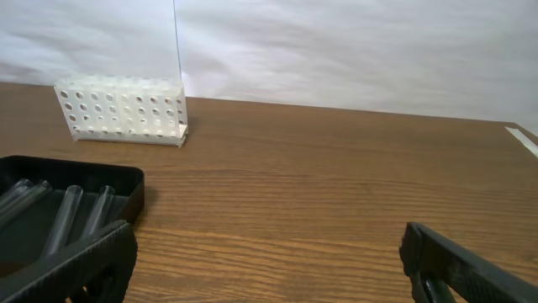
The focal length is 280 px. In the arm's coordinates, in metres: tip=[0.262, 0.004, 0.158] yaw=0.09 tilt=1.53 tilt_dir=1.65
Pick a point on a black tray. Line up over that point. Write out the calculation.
Black tray: pixel (25, 234)
Spot straight below the gripper: below the image
Gap right in the image: about -0.248 m
Gap up in the image: about 0.132 m
Image right, in the arm's axes = (cos(yaw), sin(yaw)) = (cos(0.09), sin(0.09)) = (0.996, 0.090)
Image up, in the arm's axes = (-sin(yaw), cos(yaw)) = (-0.090, 0.996)
Move = gap right * image right + gap up * image up = -0.248 * (0.996, 0.090) + 0.132 * (-0.090, 0.996) = (-0.259, 0.109) m
New position = tip + move = (0.262, 0.004) + (-0.259, 0.109) = (0.003, 0.113) m
Distance to move = sqrt((-0.259)^2 + 0.109^2) = 0.281 m
Lined up already (within 0.02 m)? 0.281 >= 0.02, so no
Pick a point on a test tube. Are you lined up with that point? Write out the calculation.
Test tube: pixel (60, 230)
Spot straight below the gripper: below the image
Gap right in the image: about -0.214 m
Gap up in the image: about 0.138 m
Image right, in the arm's axes = (cos(yaw), sin(yaw)) = (cos(0.09), sin(0.09)) = (0.996, 0.090)
Image up, in the arm's axes = (-sin(yaw), cos(yaw)) = (-0.090, 0.996)
Move = gap right * image right + gap up * image up = -0.214 * (0.996, 0.090) + 0.138 * (-0.090, 0.996) = (-0.226, 0.118) m
New position = tip + move = (0.262, 0.004) + (-0.226, 0.118) = (0.036, 0.122) m
Distance to move = sqrt((-0.226)^2 + 0.118^2) = 0.255 m
Lined up (within 0.02 m)? 0.255 >= 0.02, so no
